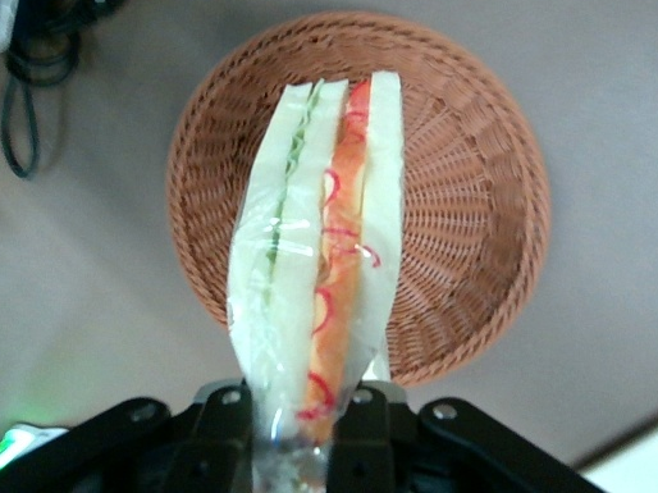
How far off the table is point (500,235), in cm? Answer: 2.6 cm.
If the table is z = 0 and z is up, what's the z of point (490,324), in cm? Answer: 5.4 cm.
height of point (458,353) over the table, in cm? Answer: 5.3 cm.
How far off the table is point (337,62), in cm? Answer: 2.6 cm.
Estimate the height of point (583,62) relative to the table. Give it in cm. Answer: 0.0 cm.
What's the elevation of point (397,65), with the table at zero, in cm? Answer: 2.6 cm.
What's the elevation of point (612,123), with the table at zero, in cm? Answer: 0.0 cm.
